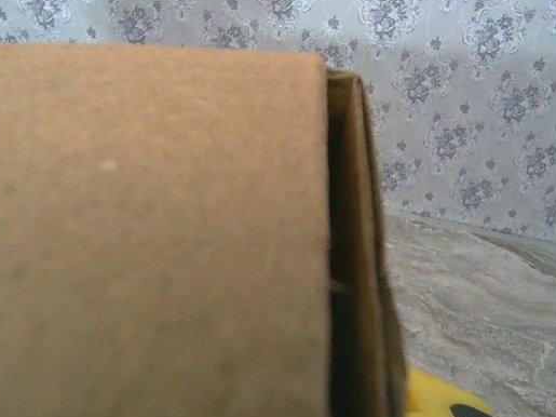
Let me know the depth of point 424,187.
Roughly 561 mm.
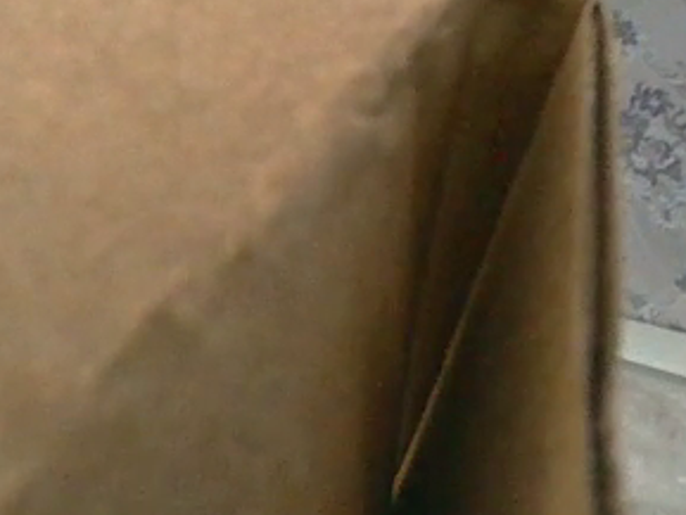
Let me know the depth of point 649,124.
Roughly 335 mm.
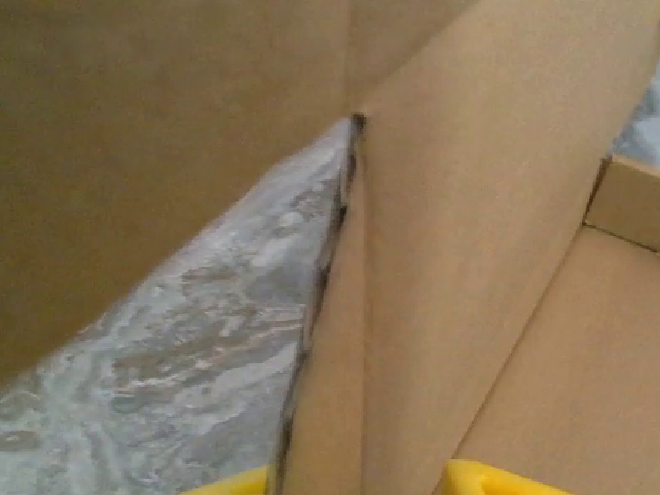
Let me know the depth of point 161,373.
Roughly 283 mm.
